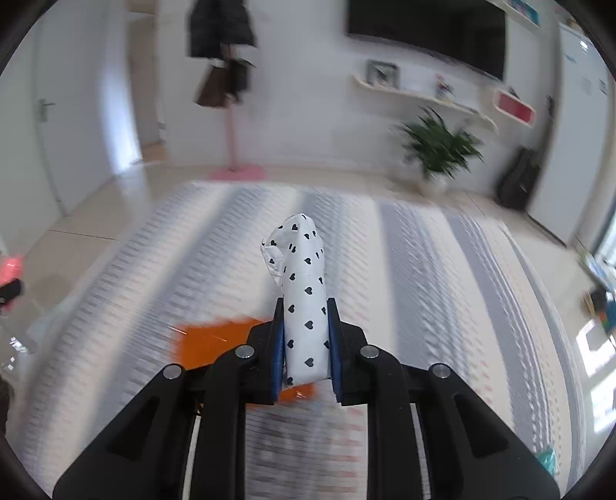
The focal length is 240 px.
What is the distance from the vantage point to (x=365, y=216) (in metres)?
0.333

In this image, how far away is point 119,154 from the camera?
5.503ft

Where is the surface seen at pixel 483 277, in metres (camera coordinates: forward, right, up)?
(0.245, 0.230, -0.036)

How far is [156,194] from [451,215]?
62.53 inches

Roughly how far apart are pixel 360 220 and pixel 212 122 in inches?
61.52

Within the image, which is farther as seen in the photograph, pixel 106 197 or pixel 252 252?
pixel 106 197

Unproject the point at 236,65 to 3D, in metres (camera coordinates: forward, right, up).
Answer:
(0.928, -0.372, 0.969)

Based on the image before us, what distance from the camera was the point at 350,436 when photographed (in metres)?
0.126

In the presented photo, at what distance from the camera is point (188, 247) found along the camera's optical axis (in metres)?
0.275

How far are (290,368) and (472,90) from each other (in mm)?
1773

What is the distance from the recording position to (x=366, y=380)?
2.63 inches

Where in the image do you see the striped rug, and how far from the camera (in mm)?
[424,269], 255 mm

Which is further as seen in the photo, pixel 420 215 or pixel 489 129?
pixel 489 129

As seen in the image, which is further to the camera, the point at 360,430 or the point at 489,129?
the point at 489,129

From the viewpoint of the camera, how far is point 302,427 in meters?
0.132

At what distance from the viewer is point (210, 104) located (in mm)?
1026

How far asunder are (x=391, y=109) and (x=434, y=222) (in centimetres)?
125.1

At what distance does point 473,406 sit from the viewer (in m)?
0.043
